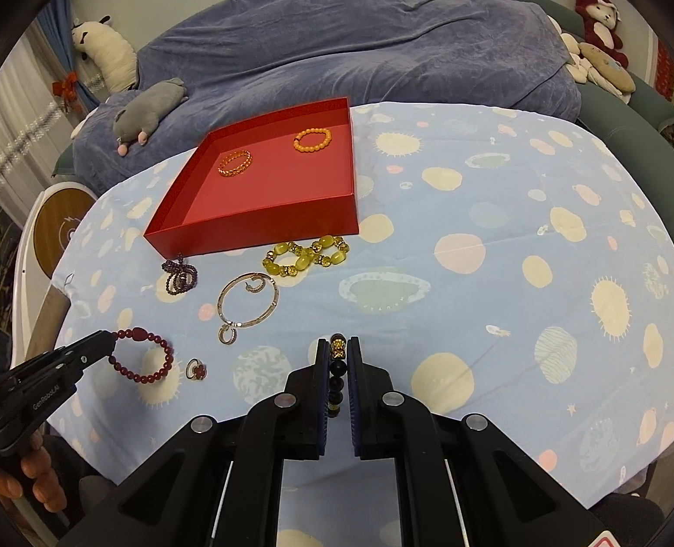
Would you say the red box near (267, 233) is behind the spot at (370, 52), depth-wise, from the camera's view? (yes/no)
No
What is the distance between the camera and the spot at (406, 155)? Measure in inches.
12.3 inches, roughly.
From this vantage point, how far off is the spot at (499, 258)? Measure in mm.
212 millimetres from the camera.
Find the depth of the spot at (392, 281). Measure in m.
About 0.220 metres from the camera.
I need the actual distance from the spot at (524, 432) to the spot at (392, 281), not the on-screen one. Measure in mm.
Around 162 millimetres, point to point.
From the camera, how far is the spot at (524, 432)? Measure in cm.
The depth is 13.2 centimetres.
